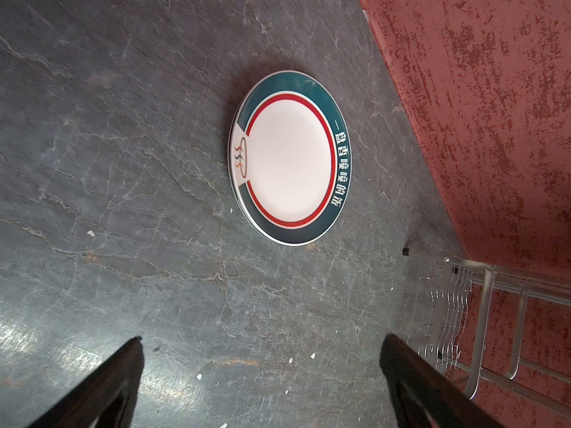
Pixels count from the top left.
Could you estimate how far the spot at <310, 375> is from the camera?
393 mm.
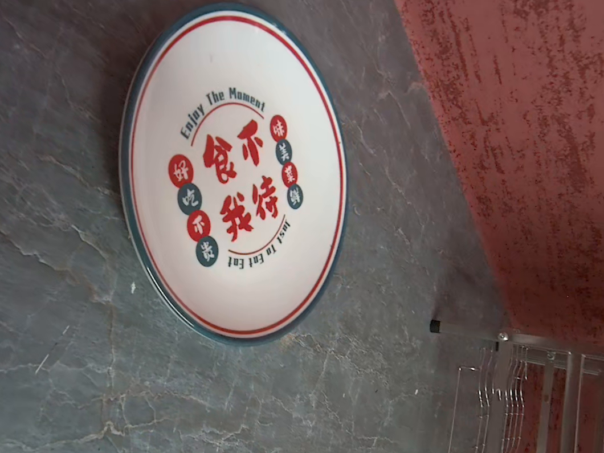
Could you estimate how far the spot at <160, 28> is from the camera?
222 mm.
